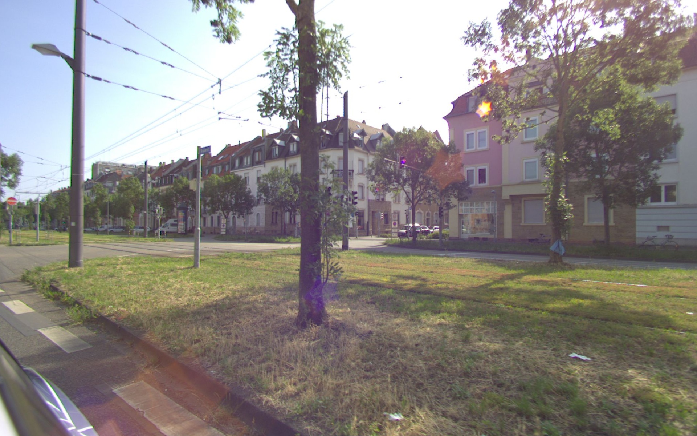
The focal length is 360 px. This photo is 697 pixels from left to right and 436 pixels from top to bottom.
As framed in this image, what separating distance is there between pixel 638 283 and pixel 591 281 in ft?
3.13

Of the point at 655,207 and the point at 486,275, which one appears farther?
the point at 655,207

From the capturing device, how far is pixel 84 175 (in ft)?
35.4

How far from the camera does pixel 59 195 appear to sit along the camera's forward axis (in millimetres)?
64598

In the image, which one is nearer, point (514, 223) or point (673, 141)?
point (673, 141)

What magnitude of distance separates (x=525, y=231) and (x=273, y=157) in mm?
39442

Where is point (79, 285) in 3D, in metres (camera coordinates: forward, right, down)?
(8.06, -5.86, 1.47)

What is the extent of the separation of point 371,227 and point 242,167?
88.4ft

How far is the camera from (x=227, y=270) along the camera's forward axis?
1072 centimetres

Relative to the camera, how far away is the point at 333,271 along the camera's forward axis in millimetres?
11005

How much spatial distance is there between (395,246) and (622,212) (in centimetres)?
1731

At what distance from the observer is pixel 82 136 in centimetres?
1065

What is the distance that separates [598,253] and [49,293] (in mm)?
24886

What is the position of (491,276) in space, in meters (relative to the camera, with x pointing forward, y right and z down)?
(9.61, 3.93, 1.53)

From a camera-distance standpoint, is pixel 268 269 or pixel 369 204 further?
pixel 369 204

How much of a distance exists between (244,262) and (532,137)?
2786 centimetres

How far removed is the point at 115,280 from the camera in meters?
9.17

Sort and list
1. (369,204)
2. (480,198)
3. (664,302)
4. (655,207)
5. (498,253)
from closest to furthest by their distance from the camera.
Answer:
(664,302) → (498,253) → (655,207) → (480,198) → (369,204)

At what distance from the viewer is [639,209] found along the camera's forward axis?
88.0 ft

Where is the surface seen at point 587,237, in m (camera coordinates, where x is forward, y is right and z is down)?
(29.03, 19.61, 1.63)

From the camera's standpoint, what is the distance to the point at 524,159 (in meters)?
31.4

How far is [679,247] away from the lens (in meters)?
22.0

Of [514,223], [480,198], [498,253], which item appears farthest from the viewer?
[480,198]
